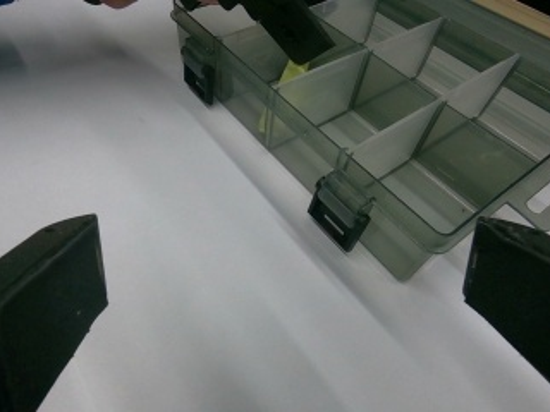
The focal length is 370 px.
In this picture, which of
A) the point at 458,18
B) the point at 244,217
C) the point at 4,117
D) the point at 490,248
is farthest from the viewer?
the point at 458,18

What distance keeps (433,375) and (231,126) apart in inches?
6.16

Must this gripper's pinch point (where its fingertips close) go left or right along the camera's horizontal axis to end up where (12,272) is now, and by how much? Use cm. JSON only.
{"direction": "left", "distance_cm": 4.5}

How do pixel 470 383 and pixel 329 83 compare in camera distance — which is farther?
pixel 329 83

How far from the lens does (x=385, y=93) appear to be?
203 mm

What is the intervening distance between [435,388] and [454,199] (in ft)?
0.311

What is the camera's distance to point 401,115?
201 millimetres

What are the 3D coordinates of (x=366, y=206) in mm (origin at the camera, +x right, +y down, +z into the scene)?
(36, 0, 149)

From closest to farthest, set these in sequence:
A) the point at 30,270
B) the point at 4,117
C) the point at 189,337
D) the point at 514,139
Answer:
the point at 30,270 → the point at 189,337 → the point at 4,117 → the point at 514,139

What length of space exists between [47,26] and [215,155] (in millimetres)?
178

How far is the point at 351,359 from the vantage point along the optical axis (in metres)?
0.146

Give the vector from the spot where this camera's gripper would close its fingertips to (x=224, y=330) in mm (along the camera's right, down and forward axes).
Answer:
(-22, 43, 34)

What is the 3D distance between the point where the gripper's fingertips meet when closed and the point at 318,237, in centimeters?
6.7

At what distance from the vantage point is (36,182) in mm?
178

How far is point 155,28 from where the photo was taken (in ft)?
0.883

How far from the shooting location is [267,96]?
0.578 ft

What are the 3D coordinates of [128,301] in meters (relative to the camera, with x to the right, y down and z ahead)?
(-0.060, 0.039, 0.149)

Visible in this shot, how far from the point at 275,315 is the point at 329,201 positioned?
2.05 inches

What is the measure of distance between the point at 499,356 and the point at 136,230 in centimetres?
16.1

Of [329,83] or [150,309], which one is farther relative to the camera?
[329,83]

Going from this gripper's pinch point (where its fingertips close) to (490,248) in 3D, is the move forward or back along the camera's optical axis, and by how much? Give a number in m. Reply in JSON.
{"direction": "back", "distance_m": 0.030}

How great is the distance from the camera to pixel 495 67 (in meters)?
0.193

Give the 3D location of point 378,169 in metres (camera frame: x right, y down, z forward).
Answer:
(0.052, -0.018, 0.190)

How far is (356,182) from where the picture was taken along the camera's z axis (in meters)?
0.150

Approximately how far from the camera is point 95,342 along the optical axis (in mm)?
138

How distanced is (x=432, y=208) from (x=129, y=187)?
0.498 feet

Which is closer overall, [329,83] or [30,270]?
[30,270]
